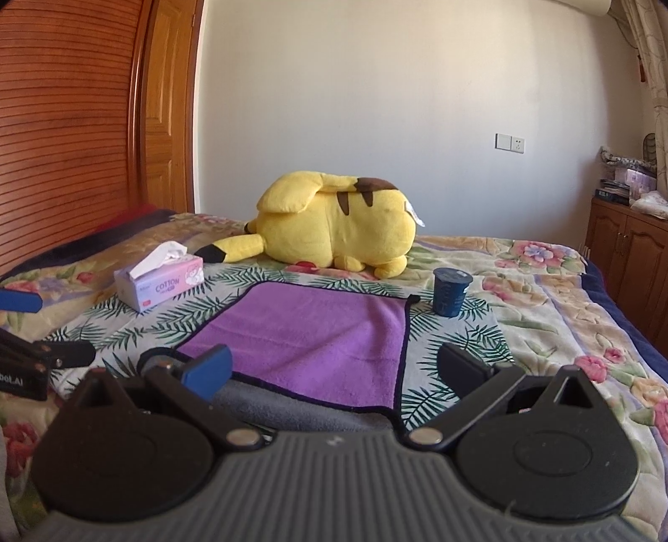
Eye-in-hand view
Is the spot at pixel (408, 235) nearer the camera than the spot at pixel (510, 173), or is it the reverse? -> the spot at pixel (408, 235)
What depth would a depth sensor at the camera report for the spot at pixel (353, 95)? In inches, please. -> 57.0 inches
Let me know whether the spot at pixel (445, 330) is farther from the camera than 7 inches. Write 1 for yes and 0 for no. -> 1
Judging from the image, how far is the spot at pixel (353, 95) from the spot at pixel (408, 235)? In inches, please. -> 45.7 inches
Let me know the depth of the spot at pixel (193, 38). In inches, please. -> 56.3 inches
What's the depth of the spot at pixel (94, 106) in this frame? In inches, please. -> 23.8 inches
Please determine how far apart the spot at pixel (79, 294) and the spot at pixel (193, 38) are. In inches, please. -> 73.6 inches
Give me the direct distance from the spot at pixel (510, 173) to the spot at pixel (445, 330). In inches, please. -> 53.1 inches
